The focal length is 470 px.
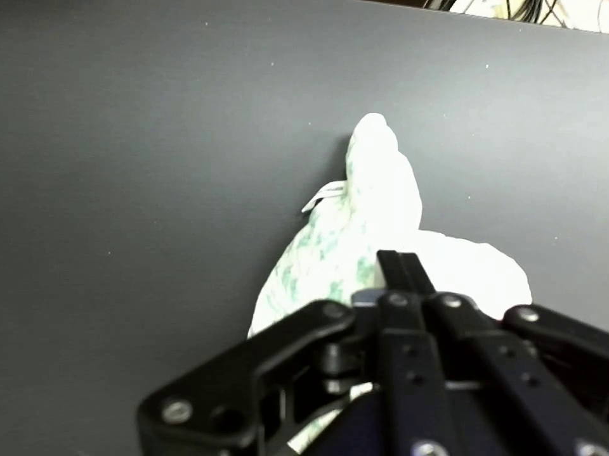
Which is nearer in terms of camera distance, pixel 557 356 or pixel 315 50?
pixel 557 356

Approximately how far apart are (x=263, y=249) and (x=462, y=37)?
201mm

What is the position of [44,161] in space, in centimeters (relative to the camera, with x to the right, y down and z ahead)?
(-17.6, -4.5, 32.0)

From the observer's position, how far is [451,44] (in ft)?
1.051

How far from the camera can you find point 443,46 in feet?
1.051

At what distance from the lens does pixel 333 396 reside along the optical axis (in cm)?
12.1

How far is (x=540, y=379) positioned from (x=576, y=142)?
0.950ft

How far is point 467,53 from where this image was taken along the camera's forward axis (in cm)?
32.0

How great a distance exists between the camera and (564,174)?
0.322 meters

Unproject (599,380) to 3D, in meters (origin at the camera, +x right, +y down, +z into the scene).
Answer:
(0.066, 0.034, 0.102)

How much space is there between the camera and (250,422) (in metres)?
0.086

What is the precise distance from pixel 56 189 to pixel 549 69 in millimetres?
349

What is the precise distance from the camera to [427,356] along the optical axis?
9.5cm

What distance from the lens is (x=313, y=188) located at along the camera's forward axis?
0.321 meters

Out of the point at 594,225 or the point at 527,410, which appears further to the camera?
the point at 594,225

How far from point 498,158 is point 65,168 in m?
0.298

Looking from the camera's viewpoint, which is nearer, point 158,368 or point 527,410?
point 527,410
